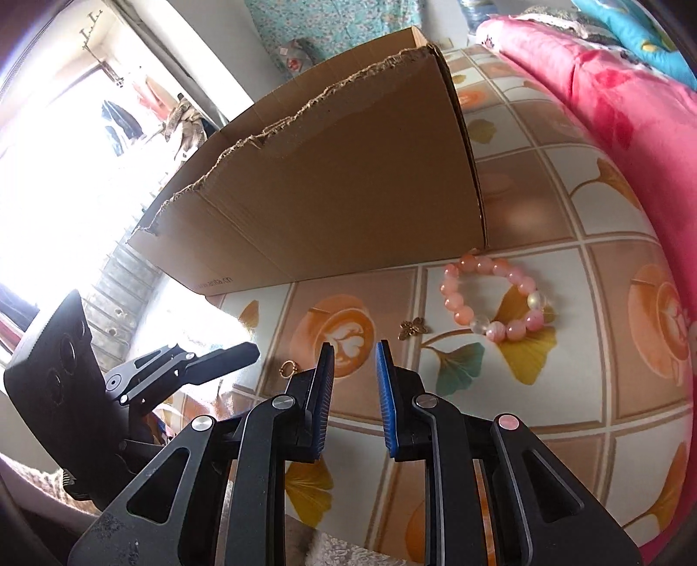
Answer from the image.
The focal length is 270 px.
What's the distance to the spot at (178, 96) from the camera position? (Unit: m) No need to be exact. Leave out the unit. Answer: 1.48
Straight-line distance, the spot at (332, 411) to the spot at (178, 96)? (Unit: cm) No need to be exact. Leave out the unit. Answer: 264
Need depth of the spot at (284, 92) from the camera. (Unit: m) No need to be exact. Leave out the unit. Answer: 0.25
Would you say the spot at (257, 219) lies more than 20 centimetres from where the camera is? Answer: No.
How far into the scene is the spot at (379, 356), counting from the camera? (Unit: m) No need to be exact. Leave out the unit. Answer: 0.11
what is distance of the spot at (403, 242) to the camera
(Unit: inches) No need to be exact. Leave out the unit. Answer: 6
